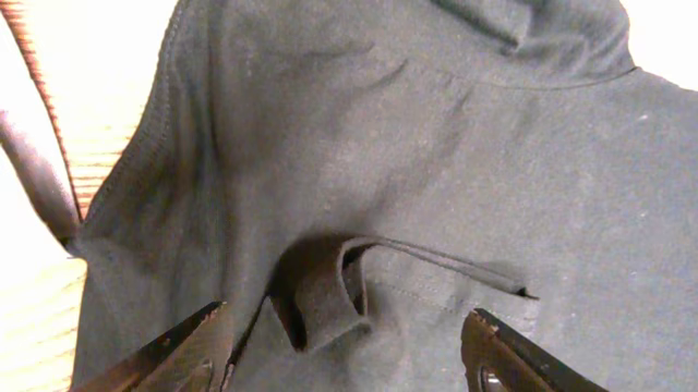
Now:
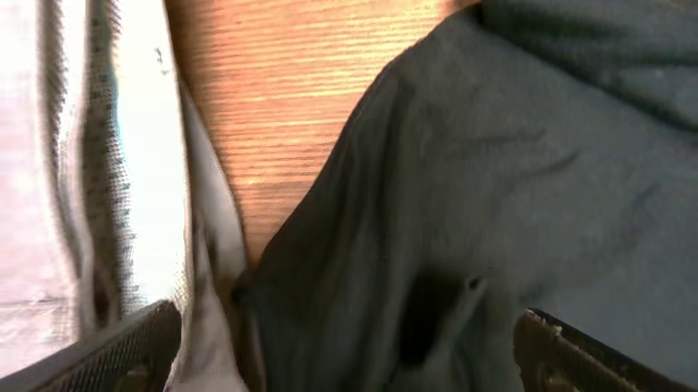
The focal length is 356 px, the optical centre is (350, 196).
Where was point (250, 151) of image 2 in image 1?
out of view
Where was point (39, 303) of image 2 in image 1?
out of view
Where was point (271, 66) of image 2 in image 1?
out of view
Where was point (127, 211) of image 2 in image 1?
out of view
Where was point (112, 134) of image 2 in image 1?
out of view
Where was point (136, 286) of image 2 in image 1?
out of view
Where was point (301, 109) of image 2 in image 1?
out of view
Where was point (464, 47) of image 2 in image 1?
out of view
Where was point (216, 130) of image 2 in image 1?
out of view
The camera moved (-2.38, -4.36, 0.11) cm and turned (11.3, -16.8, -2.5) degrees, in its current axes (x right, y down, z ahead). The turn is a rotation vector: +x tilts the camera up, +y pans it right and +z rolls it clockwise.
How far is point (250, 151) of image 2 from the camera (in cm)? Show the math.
In image 1: out of view, so can't triangulate
Depth by eye: about 17.5 cm
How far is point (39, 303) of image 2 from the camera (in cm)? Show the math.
In image 1: out of view, so can't triangulate
Depth by eye: about 10.5 cm
